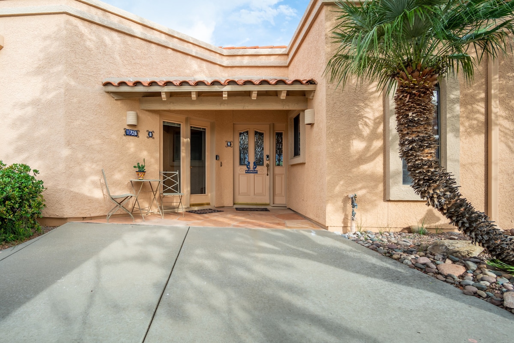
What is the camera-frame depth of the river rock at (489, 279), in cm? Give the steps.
Edges: (481, 277), (496, 281)
Real span across the line of sight ≈ 14.7 cm
Span in the image = √((496 − 481)² + (281 − 277)²) = 16 px
Focal length ≈ 250 px
Distance from the camera = focal length × real span / span in the image = 250 × 14.7 / 16 = 229.7 cm
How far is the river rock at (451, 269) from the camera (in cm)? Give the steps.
Edges: (437, 267), (465, 270)
Real span across the line of sight ≈ 31.0 cm
Span in the image = √((465 − 437)² + (270 − 267)²) = 28 px
Distance from the camera = focal length × real span / span in the image = 250 × 31.0 / 28 = 276.8 cm
